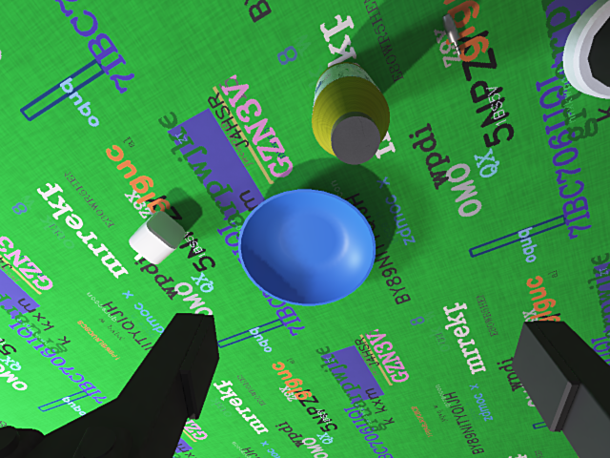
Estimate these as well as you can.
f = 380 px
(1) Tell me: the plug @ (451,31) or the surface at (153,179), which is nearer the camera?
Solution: plug @ (451,31)
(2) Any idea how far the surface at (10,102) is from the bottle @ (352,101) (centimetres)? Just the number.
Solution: 37.6
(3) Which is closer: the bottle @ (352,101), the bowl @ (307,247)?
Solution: bottle
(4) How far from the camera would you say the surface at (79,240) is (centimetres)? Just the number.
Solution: 47.9
